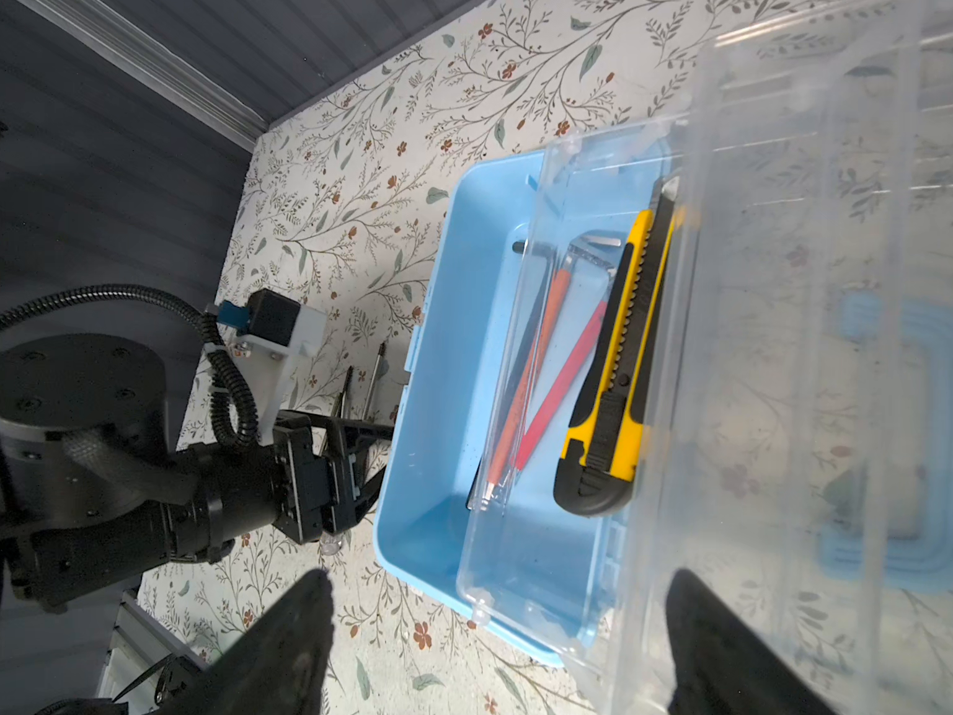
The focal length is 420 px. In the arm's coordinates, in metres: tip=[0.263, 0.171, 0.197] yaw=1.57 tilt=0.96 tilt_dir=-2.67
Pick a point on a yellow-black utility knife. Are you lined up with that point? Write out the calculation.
Yellow-black utility knife: pixel (620, 355)
Where the gripper would land if it went straight down: (670, 546)
Gap right in the picture ~ 0.007 m (as if seen from straight overhead; perspective puts the point's pixel left of the landing spot)
Gap up in the picture ~ 0.082 m
Picture right, in the arm's axes = (cos(yaw), sin(yaw)) = (cos(1.57), sin(1.57)) = (0.001, 1.000)
Picture up, in the arm's axes = (-sin(yaw), cos(yaw)) = (-1.000, 0.001)
Move = gap right * picture right + gap up * picture up = 0.007 * (0.001, 1.000) + 0.082 * (-1.000, 0.001) = (-0.082, 0.007) m
Target = tip + move = (0.263, 0.171) + (-0.082, 0.007) = (0.181, 0.178) m
Distance to move = sqrt((-0.082)**2 + 0.007**2) = 0.082 m
Lined up (within 0.02 m)? 0.082 >= 0.02, so no
